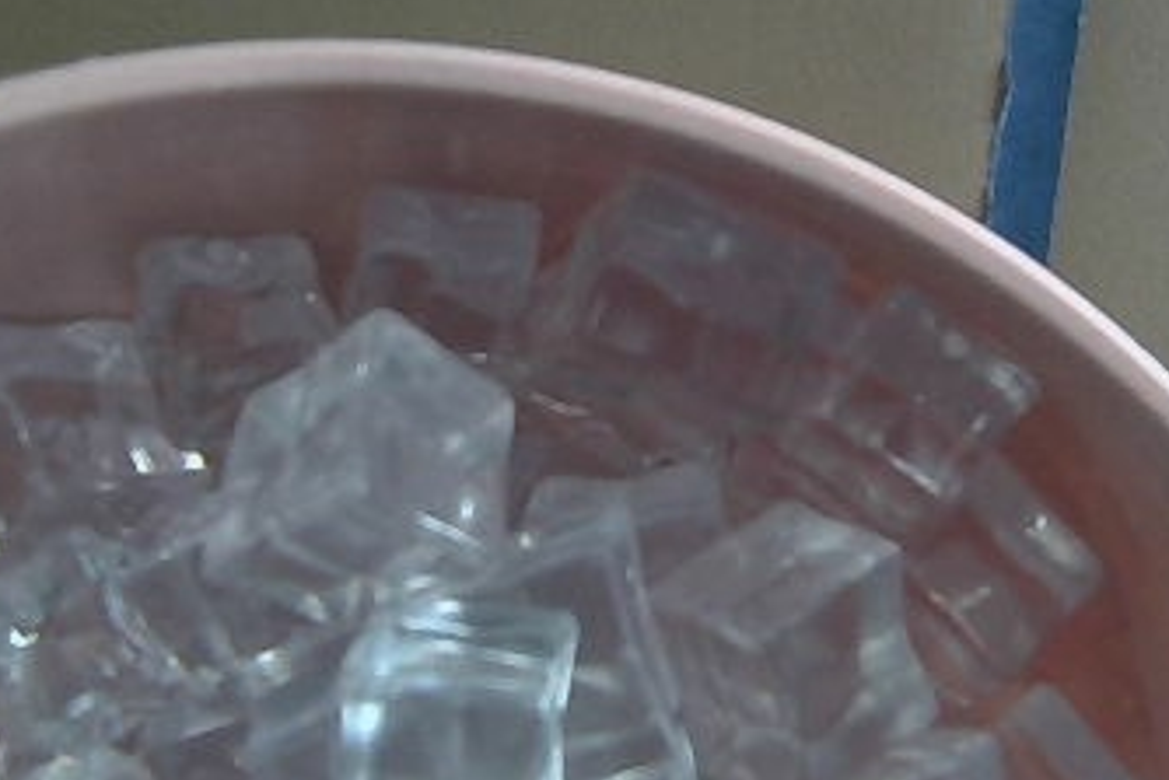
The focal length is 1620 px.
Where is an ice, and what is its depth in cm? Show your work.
Location: (453, 683)
Endpoints: (334, 755), (560, 774)
Size in the image = sqrt((560 - 334)^2 + (774 - 755)^2) = 227 px
Real size: about 2.2 cm
Depth = focal length * real size / size in the image = 1620 * 2.2 / 227 = 15.7 cm
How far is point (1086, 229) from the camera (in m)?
0.234
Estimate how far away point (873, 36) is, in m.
0.228
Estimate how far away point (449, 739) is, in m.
0.158
